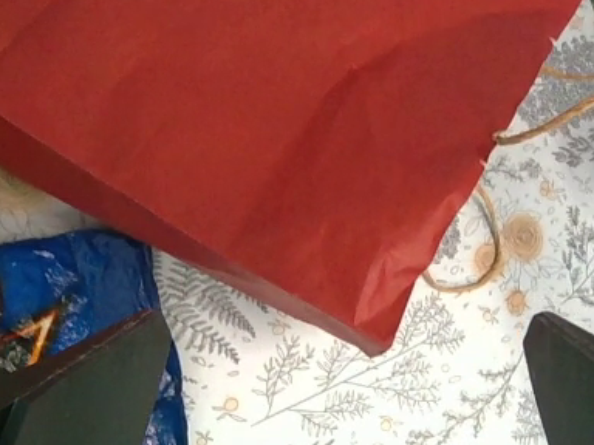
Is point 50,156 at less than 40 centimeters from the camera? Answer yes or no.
yes
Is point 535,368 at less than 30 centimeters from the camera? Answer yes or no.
yes
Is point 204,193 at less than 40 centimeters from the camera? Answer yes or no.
yes
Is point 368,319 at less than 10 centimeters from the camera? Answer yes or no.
no
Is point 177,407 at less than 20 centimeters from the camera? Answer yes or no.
no
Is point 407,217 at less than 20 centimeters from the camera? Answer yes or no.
no
